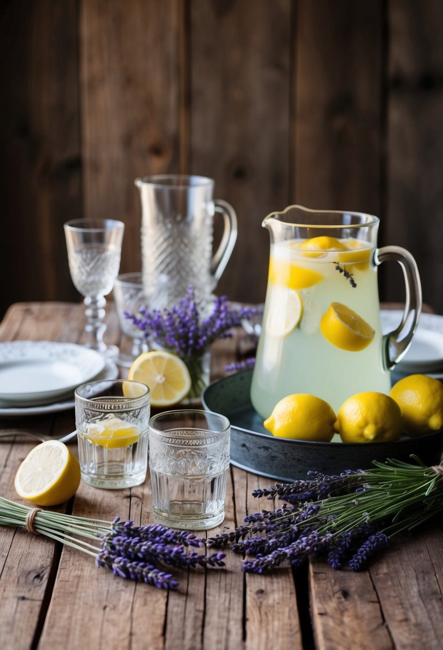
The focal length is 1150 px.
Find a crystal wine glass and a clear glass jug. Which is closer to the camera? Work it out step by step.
Crystal wine glass: at (95, 271), depth ≈ 158.0 cm
Clear glass jug: at (328, 309), depth ≈ 125.5 cm
Depths: 125.5 < 158.0
Answer: clear glass jug
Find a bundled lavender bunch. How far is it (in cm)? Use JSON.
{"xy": [191, 330], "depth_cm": 145.2}
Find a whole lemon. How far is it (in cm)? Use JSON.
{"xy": [302, 418], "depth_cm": 119.7}
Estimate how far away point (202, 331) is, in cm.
146.7
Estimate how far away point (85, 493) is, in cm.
121.2
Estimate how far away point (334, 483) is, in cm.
112.4
